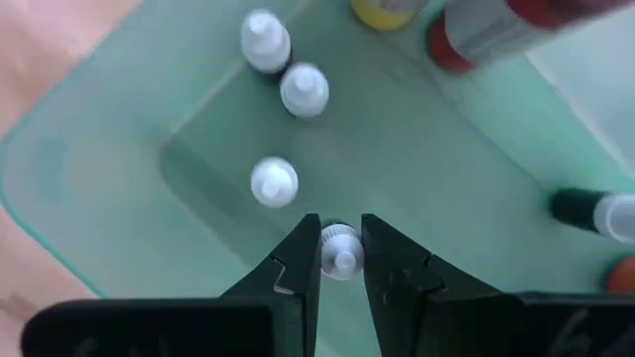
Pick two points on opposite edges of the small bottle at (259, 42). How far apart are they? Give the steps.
Actual size ≈ 1.7 cm
Edge pixels: (241, 42), (290, 42)
Size in the image = 290 − 241 = 49 px
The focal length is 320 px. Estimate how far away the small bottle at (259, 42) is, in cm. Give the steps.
Depth = focal length × actual size / size in the image = 320 × 1.7 / 49 = 11.1 cm
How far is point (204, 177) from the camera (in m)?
0.152
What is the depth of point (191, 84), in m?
0.148
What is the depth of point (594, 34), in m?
0.151
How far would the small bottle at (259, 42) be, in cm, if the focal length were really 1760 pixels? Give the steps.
Depth = focal length × actual size / size in the image = 1760 × 1.7 / 49 = 61.1 cm
